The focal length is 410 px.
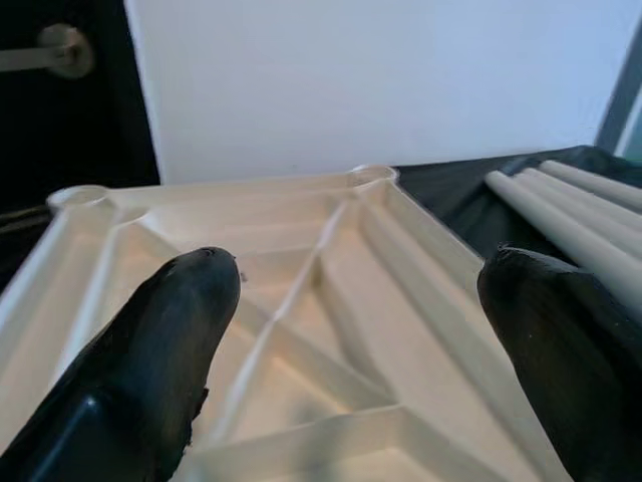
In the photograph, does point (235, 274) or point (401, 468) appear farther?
point (401, 468)

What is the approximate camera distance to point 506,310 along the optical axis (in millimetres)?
90

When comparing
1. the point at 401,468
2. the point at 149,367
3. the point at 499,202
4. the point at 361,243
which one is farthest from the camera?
the point at 499,202

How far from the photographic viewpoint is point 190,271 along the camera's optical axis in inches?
3.18

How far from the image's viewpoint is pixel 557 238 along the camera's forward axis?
0.428 meters

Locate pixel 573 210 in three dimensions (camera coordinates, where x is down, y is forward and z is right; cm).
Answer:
(-3.5, 48.6, 29.9)

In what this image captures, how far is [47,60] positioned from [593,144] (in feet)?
2.983

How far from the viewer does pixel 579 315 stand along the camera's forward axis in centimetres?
6.8

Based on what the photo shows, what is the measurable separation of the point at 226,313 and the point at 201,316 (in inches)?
0.64

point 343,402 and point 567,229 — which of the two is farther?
point 567,229

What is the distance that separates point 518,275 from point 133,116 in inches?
20.03

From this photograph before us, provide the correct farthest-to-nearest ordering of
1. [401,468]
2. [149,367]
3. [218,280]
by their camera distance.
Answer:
[401,468]
[218,280]
[149,367]

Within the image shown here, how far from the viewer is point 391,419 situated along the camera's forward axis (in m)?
0.220

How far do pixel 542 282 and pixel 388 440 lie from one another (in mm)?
166

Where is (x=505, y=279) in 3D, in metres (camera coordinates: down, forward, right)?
(0.009, 0.089, 0.039)

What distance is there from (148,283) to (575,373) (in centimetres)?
7.7

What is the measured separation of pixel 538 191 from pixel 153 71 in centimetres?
51.8

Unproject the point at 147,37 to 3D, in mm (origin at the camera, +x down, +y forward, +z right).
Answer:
(-235, 472, -205)

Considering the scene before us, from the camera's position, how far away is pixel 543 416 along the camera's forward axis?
0.076 metres

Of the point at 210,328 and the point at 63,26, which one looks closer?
the point at 210,328

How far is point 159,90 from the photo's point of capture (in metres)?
0.501

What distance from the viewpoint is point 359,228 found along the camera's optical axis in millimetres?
380

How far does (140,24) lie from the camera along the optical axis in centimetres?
46.2
